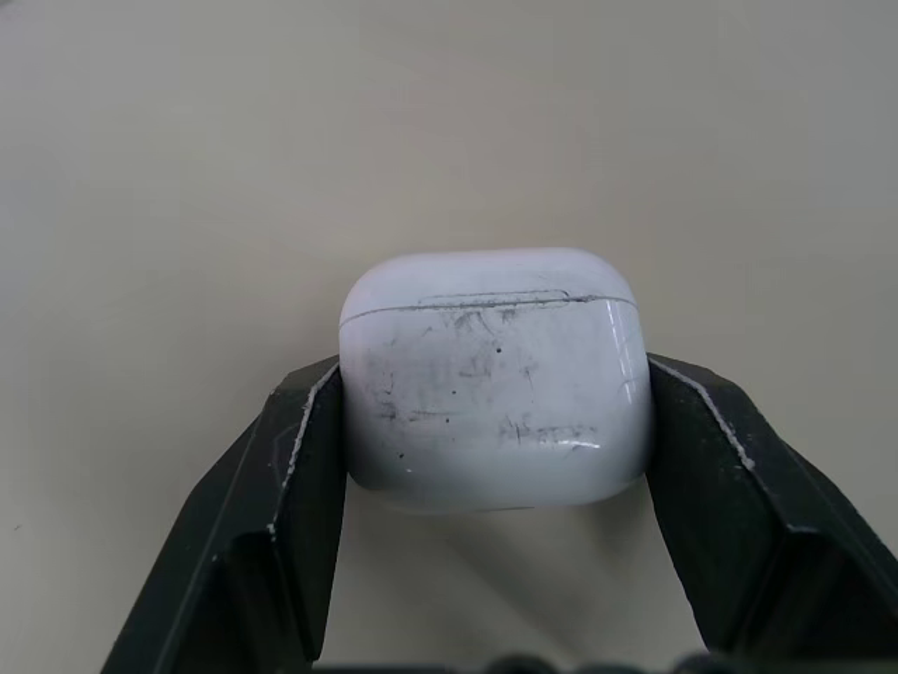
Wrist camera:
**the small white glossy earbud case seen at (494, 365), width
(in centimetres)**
Around 4.5 cm across.

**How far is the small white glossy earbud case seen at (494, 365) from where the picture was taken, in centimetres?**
8.1 cm.

